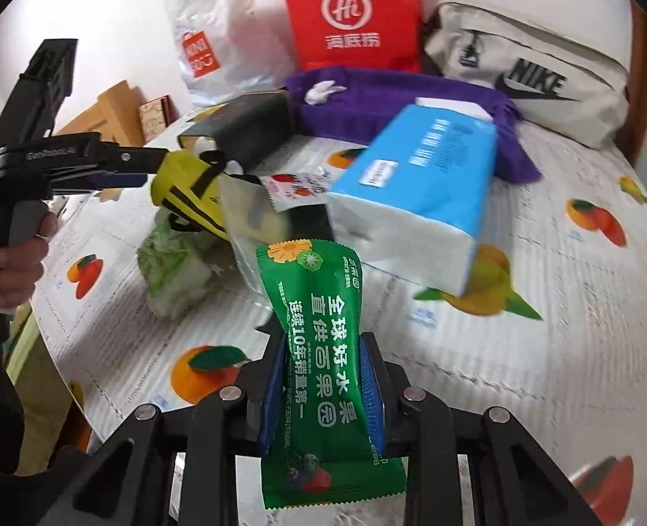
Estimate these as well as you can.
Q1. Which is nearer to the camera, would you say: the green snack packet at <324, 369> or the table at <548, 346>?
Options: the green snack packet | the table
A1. the green snack packet

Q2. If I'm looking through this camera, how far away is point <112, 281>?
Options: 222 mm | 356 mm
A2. 222 mm

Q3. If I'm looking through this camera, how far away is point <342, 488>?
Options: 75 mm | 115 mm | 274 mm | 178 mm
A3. 75 mm

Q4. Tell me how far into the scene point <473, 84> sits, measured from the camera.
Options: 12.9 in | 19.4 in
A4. 12.9 in

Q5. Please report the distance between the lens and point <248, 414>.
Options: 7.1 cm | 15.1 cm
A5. 7.1 cm

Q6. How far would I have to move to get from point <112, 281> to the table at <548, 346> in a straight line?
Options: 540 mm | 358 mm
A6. 358 mm

